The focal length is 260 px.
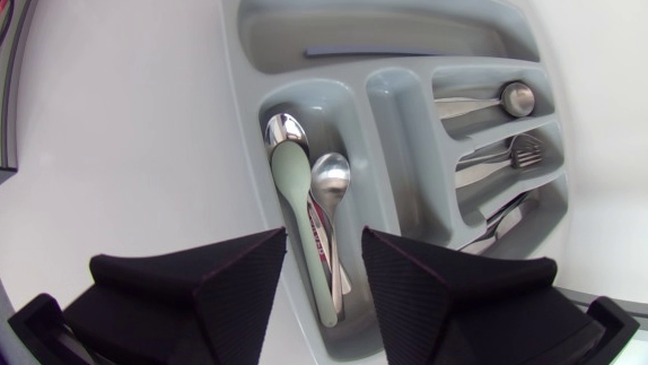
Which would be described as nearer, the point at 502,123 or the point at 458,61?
the point at 458,61

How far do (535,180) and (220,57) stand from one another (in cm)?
32.8

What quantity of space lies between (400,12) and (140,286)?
0.873 feet

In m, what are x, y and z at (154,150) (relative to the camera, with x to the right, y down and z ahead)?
(-0.116, -0.020, 0.146)

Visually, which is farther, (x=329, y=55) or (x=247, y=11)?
(x=329, y=55)

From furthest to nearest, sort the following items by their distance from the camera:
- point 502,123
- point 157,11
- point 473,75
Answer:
point 502,123 → point 473,75 → point 157,11

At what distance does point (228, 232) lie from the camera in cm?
16.2

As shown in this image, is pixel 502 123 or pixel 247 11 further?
pixel 502 123

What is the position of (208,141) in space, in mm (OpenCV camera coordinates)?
(-78, -26, 158)

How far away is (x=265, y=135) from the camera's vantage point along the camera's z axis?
150mm

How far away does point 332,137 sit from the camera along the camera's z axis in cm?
17.3

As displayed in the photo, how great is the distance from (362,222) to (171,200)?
0.428 feet

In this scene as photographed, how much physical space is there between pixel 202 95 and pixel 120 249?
0.13 m

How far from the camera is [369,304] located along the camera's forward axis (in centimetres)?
18.6

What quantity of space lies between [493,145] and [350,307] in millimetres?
216

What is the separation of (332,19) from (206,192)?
16.7cm

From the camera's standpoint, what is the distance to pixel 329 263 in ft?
0.58

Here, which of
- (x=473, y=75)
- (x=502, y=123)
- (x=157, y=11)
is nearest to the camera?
(x=157, y=11)

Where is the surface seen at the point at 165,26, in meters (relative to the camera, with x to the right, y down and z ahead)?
(-0.124, -0.118, 0.143)

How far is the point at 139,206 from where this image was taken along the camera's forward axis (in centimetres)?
14.3

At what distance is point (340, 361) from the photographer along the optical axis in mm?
150

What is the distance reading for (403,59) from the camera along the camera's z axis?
0.496 feet

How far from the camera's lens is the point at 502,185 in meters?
0.22
